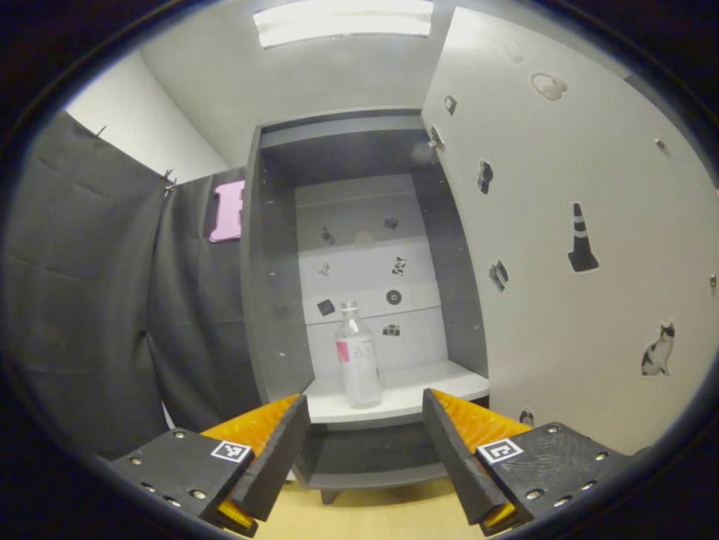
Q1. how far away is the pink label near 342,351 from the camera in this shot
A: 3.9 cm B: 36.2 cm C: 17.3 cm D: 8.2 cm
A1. B

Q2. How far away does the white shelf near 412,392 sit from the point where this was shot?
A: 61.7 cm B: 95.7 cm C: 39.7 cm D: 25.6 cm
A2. C

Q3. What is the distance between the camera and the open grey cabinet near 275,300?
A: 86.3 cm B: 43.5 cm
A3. B

